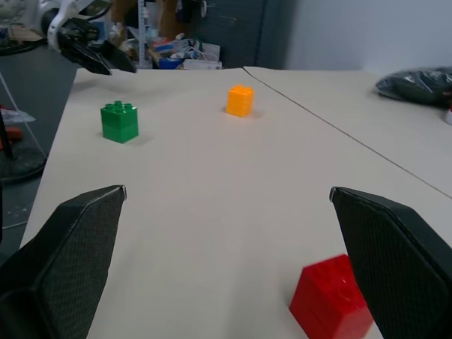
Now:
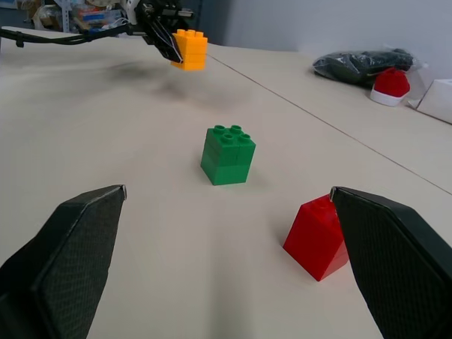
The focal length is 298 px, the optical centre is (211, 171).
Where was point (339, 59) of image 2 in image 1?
[407, 78]
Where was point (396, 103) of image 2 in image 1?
out of view
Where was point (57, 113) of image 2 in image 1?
[100, 152]
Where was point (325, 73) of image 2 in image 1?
[391, 94]
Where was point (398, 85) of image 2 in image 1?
out of view
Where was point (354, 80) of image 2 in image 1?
[427, 100]
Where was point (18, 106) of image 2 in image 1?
[69, 145]
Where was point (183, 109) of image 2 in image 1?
[218, 144]
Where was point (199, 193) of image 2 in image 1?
[212, 239]
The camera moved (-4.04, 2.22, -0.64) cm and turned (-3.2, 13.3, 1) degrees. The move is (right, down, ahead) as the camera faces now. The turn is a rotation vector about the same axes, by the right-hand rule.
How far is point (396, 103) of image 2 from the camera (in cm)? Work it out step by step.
Same point in image 1: out of view, so can't triangulate
Depth ≈ 57.2 cm
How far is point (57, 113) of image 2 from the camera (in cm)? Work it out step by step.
Same point in image 1: (100, 152)
Lens distortion: small
Without the rotation = (100, 152) rotated by (3.2, -13.3, -1) degrees = (11, 134)
Shift in x = 11 - 57 = -46 px
Pixels from centre = 11 - 211 = -200 px
Depth = (focal length · move right - pixels from centre · move ahead) / shift = (298 · (-4.04) - (-200) · (-0.64)) / (-46) = (-1203.92 - 128) / (-46) = -1331.92 / (-46) = 29.0 cm
